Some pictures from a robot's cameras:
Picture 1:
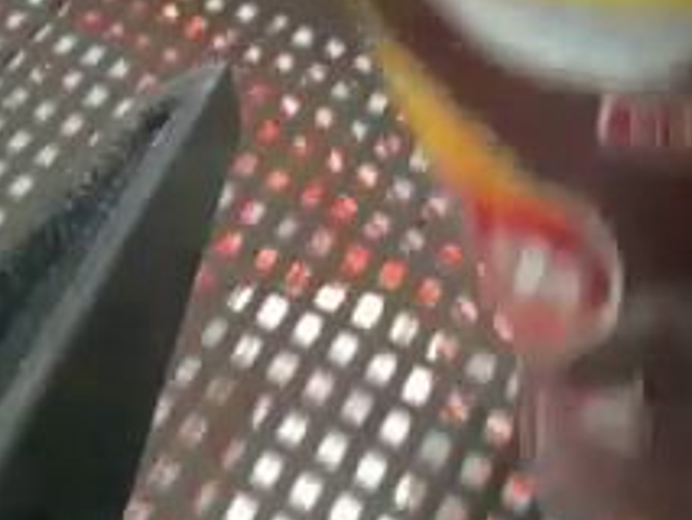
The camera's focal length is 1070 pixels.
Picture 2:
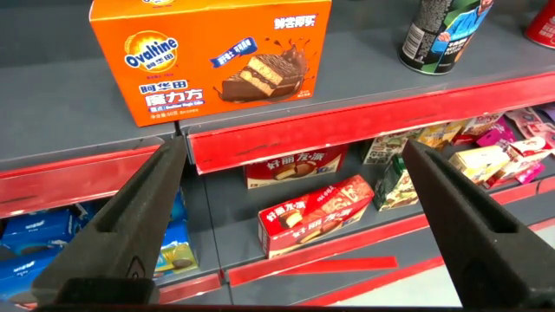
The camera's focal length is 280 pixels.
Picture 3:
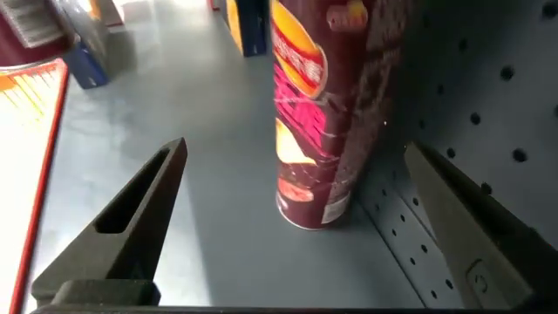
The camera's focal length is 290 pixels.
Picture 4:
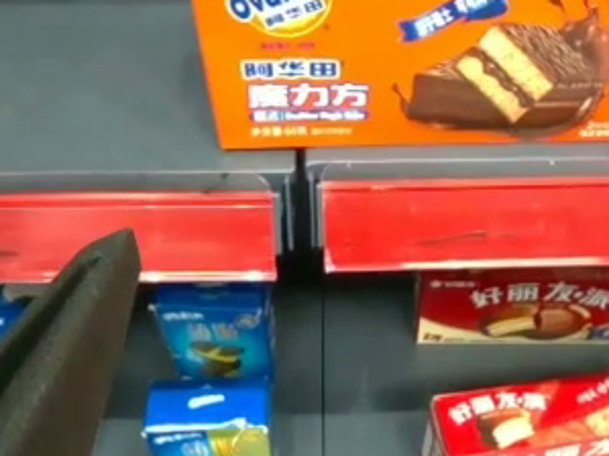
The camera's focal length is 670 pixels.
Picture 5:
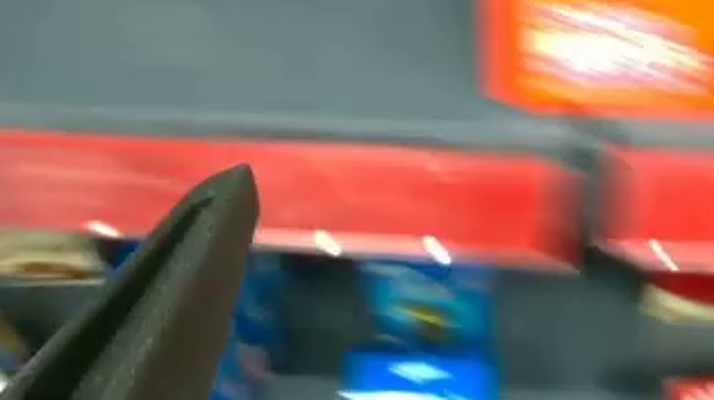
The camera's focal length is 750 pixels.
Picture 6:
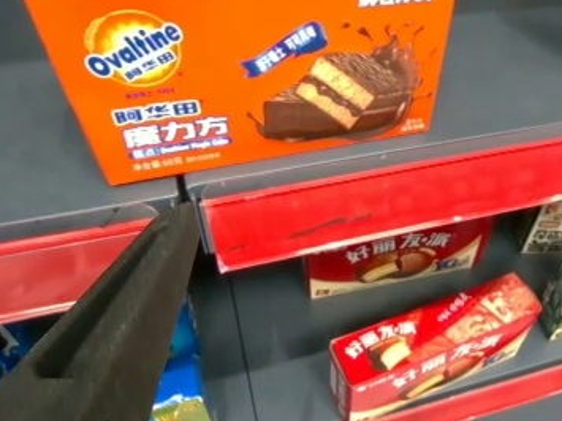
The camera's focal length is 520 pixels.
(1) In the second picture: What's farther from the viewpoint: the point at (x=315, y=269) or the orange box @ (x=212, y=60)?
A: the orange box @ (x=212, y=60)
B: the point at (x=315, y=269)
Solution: B
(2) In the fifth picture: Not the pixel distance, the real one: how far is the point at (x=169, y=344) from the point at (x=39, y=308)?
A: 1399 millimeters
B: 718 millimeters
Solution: B
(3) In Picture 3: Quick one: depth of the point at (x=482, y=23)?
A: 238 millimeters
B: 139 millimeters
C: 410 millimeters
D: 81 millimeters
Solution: B
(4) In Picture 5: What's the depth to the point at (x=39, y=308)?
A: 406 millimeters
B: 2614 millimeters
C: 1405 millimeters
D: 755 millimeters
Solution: D
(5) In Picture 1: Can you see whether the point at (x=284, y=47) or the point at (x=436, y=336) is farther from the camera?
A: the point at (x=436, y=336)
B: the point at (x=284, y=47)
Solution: B
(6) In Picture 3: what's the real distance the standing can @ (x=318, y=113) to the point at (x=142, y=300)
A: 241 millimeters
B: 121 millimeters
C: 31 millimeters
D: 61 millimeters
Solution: B
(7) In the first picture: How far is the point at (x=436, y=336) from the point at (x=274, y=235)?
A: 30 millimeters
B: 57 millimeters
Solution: B
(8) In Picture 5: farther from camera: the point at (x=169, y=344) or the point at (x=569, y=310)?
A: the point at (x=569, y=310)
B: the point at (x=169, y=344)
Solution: A
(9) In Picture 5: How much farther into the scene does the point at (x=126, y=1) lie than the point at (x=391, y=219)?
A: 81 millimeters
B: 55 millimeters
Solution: B
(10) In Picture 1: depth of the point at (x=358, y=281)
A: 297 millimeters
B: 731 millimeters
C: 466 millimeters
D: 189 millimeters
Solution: A
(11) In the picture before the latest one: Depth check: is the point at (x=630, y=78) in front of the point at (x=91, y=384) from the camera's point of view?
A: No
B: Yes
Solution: A
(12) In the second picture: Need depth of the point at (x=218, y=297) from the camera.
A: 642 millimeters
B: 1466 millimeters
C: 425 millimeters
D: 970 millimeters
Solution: A
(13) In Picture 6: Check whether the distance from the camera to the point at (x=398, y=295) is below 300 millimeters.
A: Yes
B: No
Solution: B
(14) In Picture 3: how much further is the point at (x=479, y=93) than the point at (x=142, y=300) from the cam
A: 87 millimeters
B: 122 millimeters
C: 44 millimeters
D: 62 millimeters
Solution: A
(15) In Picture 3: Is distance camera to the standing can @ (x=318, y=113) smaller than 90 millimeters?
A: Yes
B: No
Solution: B
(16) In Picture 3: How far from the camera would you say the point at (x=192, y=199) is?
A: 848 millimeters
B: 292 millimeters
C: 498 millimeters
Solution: B
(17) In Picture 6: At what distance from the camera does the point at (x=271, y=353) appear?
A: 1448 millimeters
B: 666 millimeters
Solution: B
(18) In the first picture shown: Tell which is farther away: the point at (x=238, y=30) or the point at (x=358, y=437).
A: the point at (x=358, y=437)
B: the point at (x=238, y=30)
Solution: B
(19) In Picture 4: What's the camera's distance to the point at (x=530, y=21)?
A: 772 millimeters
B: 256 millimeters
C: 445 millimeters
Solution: B
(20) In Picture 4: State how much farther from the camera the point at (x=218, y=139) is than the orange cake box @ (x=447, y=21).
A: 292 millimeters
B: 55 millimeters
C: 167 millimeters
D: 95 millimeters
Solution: B
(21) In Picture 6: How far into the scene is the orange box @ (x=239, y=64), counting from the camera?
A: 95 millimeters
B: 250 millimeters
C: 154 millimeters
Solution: B
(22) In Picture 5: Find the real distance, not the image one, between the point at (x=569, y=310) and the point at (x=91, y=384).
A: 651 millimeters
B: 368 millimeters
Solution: A
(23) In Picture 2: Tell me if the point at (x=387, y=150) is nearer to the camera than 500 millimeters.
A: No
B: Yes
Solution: A
